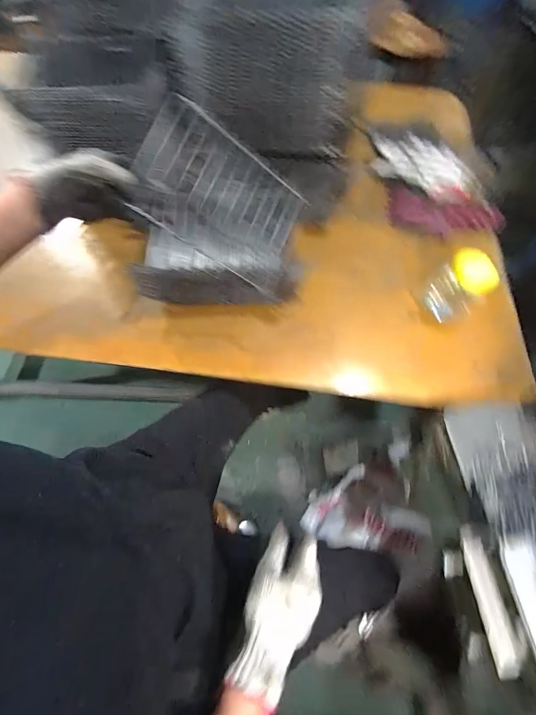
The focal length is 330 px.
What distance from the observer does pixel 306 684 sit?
40.30 inches

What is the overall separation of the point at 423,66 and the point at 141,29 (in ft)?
3.815

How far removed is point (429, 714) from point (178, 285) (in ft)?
4.079

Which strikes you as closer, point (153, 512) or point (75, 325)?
point (153, 512)

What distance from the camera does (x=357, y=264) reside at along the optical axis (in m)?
0.734

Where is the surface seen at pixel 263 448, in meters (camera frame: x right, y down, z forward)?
(-0.017, 0.340, 1.216)

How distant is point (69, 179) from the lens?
381mm

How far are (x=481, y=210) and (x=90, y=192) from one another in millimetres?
773

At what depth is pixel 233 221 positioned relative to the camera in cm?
51.7

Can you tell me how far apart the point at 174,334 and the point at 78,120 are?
0.460 m

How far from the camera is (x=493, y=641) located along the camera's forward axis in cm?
32.5

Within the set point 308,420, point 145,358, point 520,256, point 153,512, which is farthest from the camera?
point 520,256

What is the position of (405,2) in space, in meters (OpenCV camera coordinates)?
(0.600, -1.549, 1.460)

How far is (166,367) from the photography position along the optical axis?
0.569m

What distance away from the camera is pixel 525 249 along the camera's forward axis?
5.071ft

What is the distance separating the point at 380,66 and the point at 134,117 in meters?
1.265

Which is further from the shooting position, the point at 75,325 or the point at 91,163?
the point at 75,325

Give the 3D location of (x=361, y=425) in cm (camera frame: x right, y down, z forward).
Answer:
(32.8, 23.7, 115.1)

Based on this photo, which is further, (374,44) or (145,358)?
(374,44)

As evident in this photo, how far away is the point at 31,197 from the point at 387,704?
142.2 centimetres

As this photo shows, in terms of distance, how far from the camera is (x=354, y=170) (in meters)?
0.807

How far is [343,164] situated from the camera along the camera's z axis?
63.1 centimetres

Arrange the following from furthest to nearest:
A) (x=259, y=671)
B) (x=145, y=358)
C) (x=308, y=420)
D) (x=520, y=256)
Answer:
(x=520, y=256)
(x=308, y=420)
(x=145, y=358)
(x=259, y=671)
